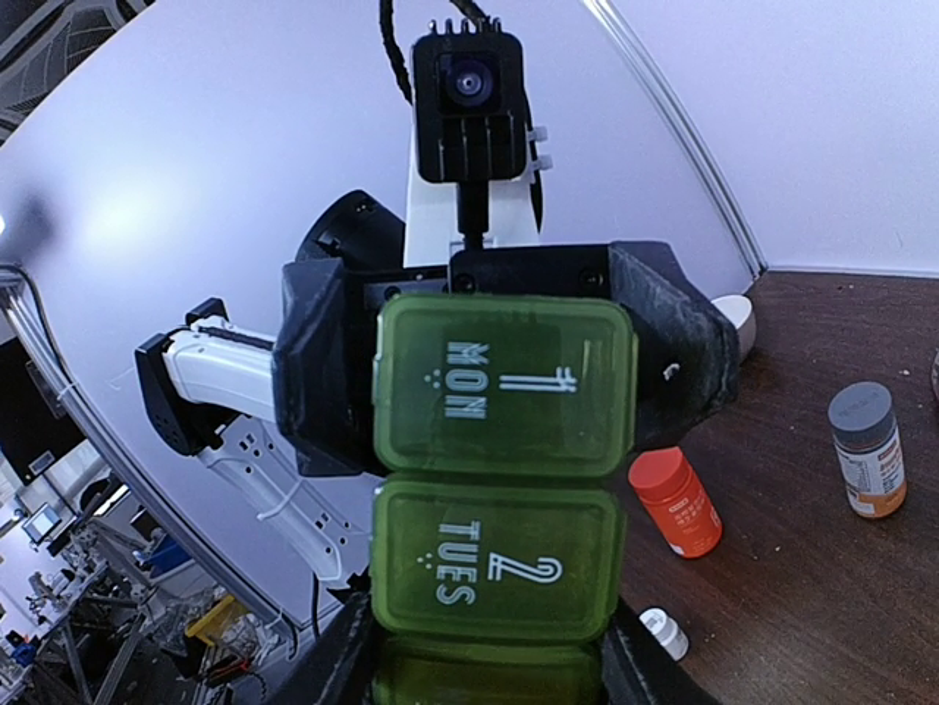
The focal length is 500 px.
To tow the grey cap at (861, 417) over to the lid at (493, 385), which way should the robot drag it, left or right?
left
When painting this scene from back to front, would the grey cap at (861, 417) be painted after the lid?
no
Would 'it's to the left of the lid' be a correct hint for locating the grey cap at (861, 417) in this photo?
no
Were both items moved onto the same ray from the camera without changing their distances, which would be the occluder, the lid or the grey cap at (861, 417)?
the lid
